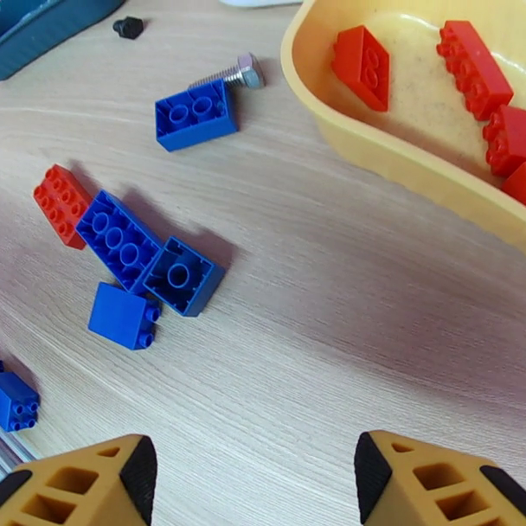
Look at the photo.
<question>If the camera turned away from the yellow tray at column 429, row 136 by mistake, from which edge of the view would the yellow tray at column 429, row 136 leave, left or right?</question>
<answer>Right</answer>
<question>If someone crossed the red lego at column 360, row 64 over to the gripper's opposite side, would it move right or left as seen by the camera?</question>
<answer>Left</answer>
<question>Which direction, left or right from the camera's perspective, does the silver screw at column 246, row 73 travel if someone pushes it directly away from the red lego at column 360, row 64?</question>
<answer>Left</answer>
